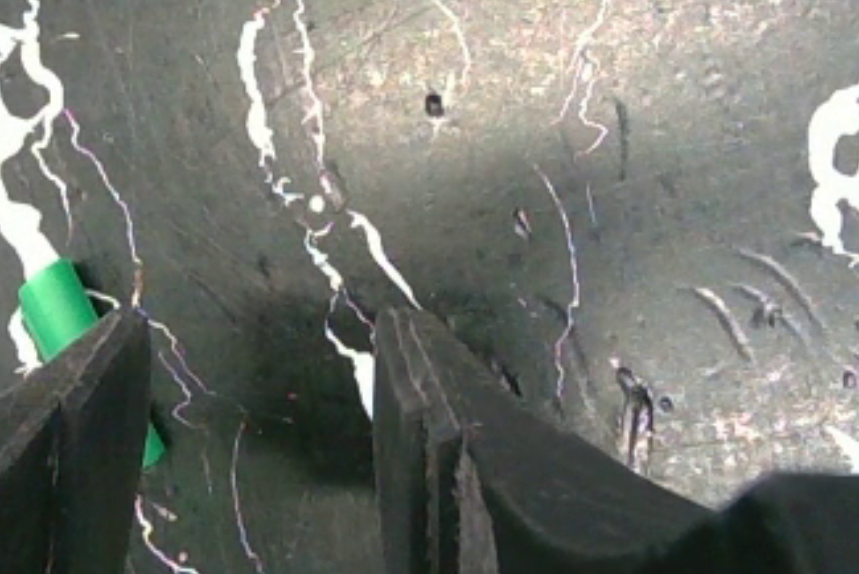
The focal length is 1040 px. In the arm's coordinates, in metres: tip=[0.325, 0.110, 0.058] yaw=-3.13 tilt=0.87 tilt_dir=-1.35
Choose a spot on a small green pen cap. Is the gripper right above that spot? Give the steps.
Small green pen cap: pixel (59, 313)
Where the gripper would land: (323, 292)
Offset right in the picture ≈ -0.048 m
Offset up in the picture ≈ -0.004 m
Picture right, in the arm's axes = (cos(yaw), sin(yaw)) = (cos(-3.13), sin(-3.13)) = (-1.000, -0.012)
Picture up, in the arm's axes = (-sin(yaw), cos(yaw)) = (0.012, -1.000)
Move = offset right × picture right + offset up × picture up = -0.048 × (-1.000, -0.012) + (-0.004) × (0.012, -1.000) = (0.048, 0.005) m
Goal = tip + move = (0.325, 0.110) + (0.048, 0.005) = (0.373, 0.115) m
Length of the move = √(0.048² + 0.005²) = 0.048 m
Lined up (within 0.02 m)? 0.048 ≥ 0.02, so no
